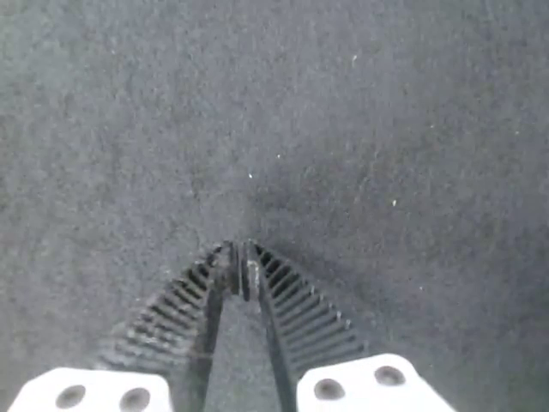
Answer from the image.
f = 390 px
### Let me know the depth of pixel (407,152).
About 12.5 centimeters.

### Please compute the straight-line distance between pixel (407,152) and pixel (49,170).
Somewhere around 11.6 centimeters.

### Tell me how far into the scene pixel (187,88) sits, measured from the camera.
Maybe 12.5 centimeters.

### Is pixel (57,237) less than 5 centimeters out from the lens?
no

